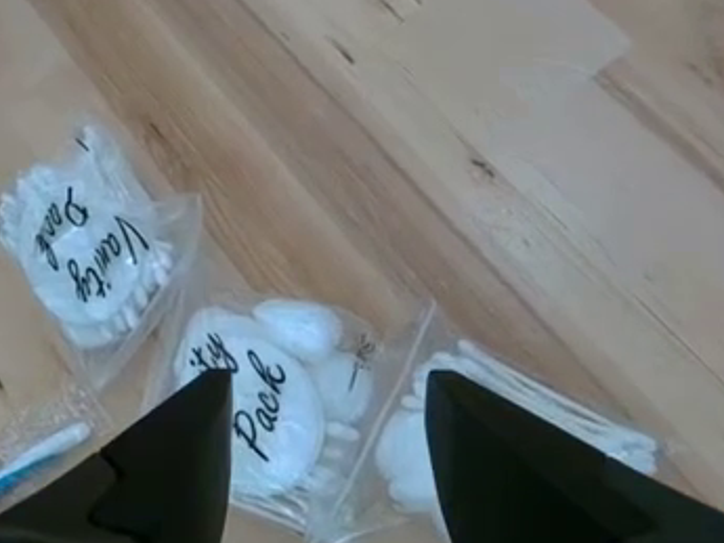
Between pixel [284, 279] and pixel [129, 439], the greater distance from the camera belongs to pixel [284, 279].
The range from the camera to pixel [1, 376] is 29 cm.
A straight line from pixel [1, 376] to pixel [154, 290] would be 9 cm long.
From where the picture was taken, pixel [557, 170] is about 27 cm away.
